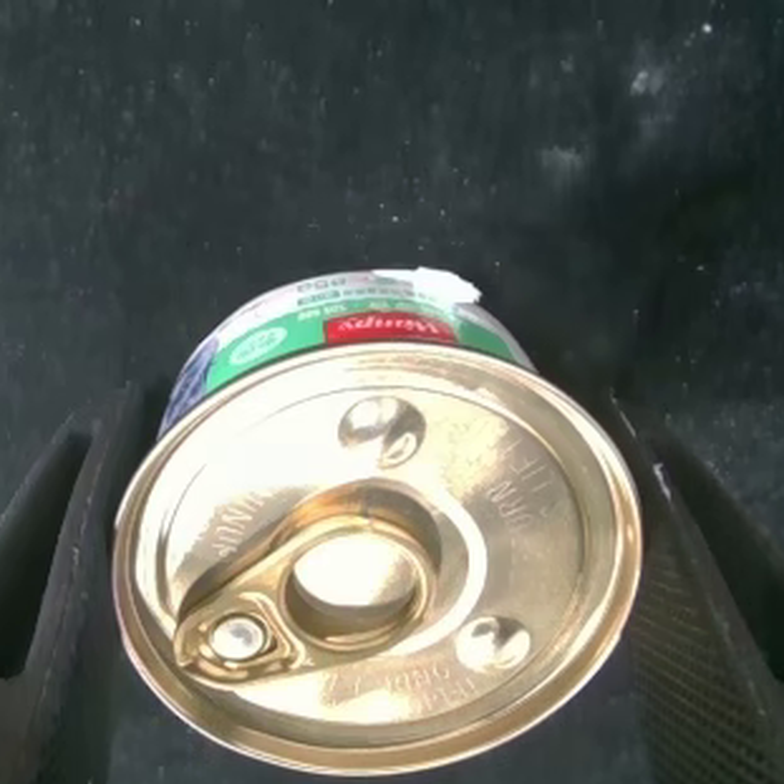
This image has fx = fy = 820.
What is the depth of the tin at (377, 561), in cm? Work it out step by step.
Physical size ≈ 7.3 cm
Opposite edges: (191, 355), (528, 727)
Size in pixels = √((528 - 191)² + (727 - 355)²) = 502 px
Depth = focal length × physical size / size in pixels = 820 × 7.3 / 502 = 11.9 cm
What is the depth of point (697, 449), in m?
0.13
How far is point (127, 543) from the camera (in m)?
0.11
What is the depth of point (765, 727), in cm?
7.8
